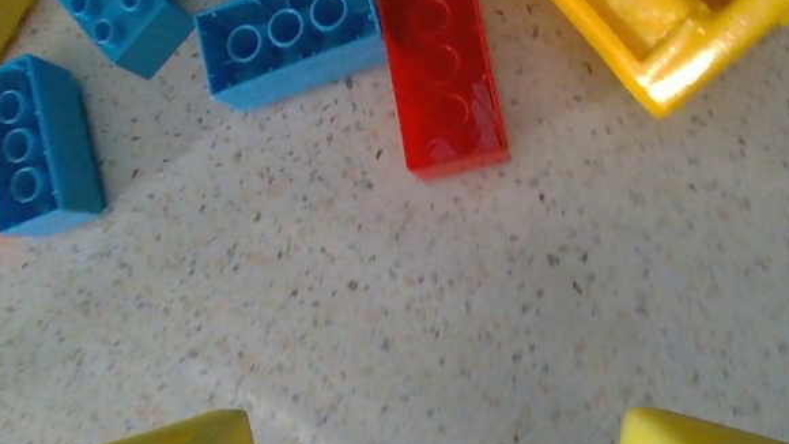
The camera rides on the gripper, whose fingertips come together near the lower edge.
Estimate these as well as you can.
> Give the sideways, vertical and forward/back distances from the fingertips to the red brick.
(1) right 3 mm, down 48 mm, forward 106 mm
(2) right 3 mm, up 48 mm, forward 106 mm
(2)
